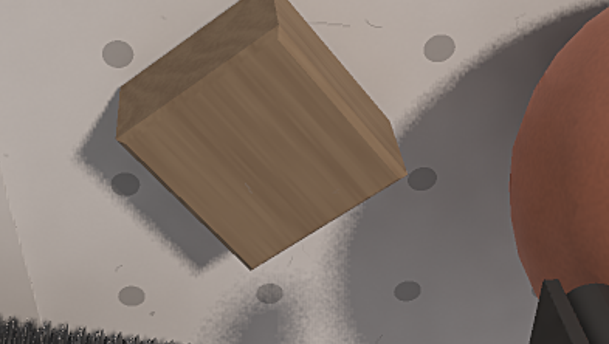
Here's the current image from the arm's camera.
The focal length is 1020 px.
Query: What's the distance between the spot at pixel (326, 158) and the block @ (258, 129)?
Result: Somewhere around 0.5 in.
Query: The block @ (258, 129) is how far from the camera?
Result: Depth: 6.1 in.
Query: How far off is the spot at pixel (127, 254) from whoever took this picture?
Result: Estimated at 7.4 in.
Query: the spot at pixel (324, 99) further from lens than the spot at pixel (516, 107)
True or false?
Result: False
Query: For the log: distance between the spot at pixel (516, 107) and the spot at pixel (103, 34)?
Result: Best guess: 2.8 in.
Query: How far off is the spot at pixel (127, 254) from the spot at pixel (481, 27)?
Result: Approximately 3.0 in.
